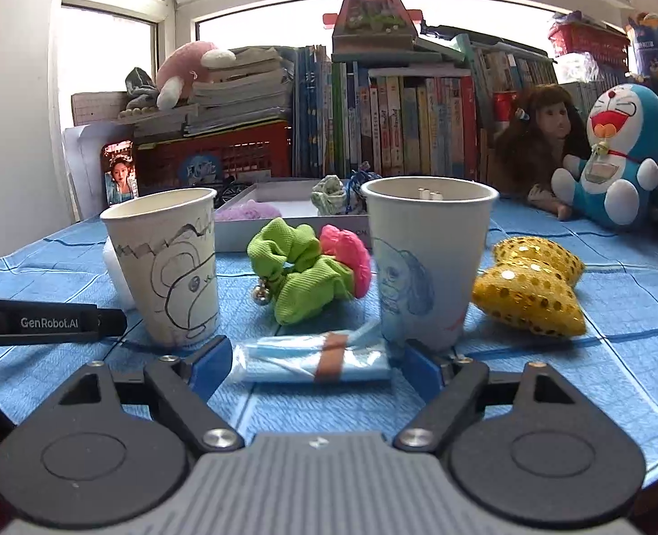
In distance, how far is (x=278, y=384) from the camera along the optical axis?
0.167 metres

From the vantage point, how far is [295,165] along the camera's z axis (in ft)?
2.044

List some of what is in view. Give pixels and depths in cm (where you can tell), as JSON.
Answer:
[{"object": "green fabric scrunchie", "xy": [298, 267]}, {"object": "tan band", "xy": [330, 358]}, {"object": "grey shallow box", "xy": [280, 203]}, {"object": "black cartoon sketch", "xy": [165, 266], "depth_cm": 17.4}, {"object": "blue dog drawing", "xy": [417, 284], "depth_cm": 16.8}]

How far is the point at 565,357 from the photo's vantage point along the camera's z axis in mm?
158

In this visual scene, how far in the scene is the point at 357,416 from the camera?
5.65 inches

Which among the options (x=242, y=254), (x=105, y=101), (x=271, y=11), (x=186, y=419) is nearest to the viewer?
(x=186, y=419)

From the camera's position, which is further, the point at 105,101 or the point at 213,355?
the point at 105,101

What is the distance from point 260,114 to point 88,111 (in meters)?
0.382

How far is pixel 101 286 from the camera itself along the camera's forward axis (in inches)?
10.86

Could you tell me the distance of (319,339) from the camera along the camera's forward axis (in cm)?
17.6

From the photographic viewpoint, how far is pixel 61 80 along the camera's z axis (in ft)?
1.393

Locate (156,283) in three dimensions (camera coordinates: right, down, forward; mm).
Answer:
(-99, 10, 177)

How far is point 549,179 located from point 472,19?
1.634 ft

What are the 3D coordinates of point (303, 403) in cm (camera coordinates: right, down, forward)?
(-1.2, 6.6, 15.4)

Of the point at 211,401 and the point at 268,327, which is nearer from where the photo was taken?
the point at 211,401

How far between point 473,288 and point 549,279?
0.166 feet

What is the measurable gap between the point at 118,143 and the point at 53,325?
2.053 ft

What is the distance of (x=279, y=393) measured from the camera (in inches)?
6.32
